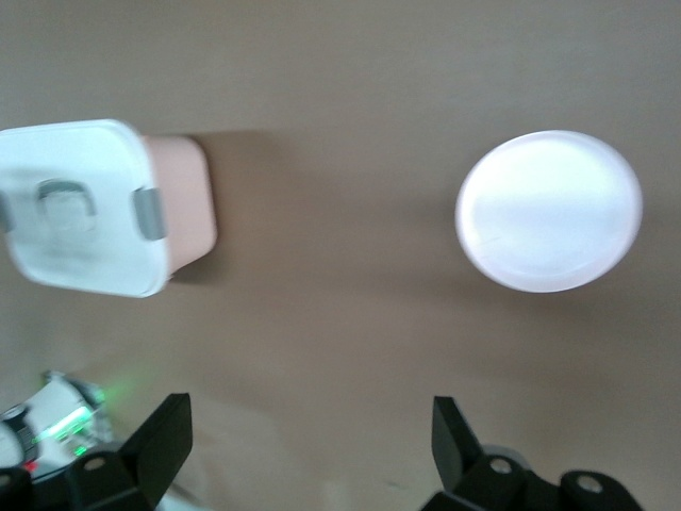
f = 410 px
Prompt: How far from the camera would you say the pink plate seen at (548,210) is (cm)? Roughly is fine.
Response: 47 cm.

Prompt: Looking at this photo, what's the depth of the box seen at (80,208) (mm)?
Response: 570 mm.

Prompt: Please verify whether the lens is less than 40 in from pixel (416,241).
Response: Yes.

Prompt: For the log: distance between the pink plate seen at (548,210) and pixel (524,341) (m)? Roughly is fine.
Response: 0.17 m.

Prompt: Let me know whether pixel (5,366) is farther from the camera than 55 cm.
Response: Yes.

